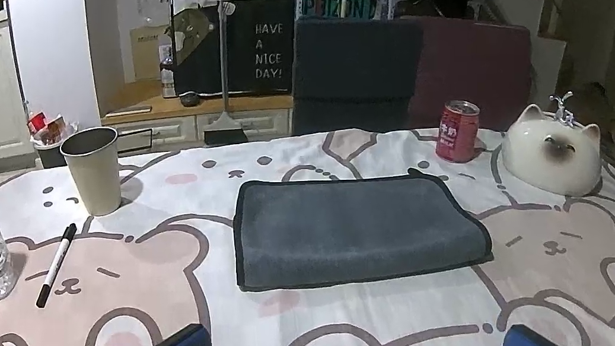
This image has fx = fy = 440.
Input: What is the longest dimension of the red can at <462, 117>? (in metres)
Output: 0.101 metres
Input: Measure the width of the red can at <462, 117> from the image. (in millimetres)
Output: 61 millimetres
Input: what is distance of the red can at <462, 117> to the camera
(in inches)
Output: 26.7 inches
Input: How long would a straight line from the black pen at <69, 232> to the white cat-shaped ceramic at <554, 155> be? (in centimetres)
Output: 71.4 centimetres
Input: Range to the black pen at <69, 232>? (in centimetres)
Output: 49.4 centimetres
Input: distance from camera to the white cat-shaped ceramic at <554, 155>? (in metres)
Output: 0.643 metres
